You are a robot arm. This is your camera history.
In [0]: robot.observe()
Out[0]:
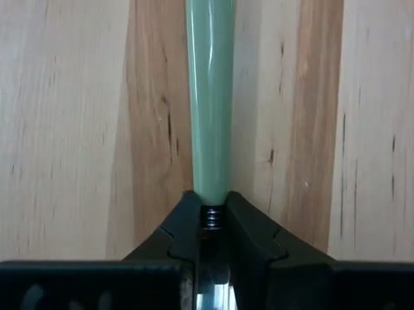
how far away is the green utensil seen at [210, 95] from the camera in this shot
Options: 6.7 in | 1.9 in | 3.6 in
3.6 in
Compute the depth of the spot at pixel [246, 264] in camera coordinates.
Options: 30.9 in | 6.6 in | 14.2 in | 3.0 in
3.0 in
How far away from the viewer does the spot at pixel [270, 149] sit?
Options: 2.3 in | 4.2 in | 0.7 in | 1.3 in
4.2 in
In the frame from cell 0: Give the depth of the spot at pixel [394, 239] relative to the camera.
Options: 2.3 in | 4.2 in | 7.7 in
4.2 in
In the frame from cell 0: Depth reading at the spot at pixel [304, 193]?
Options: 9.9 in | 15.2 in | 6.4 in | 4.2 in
4.2 in
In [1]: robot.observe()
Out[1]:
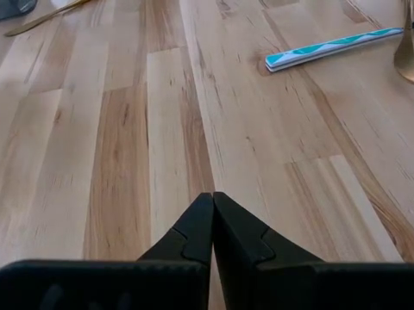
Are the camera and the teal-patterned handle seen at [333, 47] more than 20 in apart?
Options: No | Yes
No
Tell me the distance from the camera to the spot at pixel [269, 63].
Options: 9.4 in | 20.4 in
9.4 in
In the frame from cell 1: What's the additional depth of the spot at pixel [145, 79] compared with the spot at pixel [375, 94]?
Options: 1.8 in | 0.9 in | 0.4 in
1.8 in
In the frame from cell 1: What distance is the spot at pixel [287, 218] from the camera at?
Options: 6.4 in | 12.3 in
6.4 in
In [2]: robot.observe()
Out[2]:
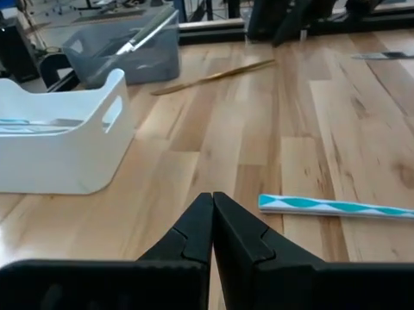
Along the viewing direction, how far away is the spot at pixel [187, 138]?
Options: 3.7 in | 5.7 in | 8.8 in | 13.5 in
13.5 in
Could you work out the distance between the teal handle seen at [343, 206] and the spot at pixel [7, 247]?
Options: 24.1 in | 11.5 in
11.5 in
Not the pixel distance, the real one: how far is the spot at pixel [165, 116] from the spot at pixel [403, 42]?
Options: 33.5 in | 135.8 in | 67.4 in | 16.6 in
16.6 in
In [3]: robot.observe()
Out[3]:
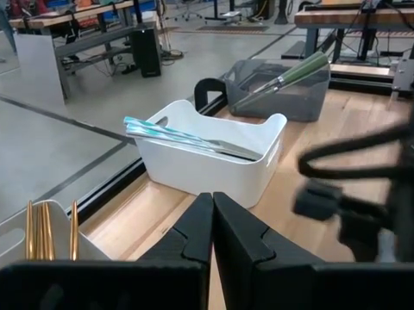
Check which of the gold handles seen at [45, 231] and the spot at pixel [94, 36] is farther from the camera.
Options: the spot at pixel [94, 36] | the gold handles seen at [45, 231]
the spot at pixel [94, 36]
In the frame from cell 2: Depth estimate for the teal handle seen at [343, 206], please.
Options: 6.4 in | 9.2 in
9.2 in
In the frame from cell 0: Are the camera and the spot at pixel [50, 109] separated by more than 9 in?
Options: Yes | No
No
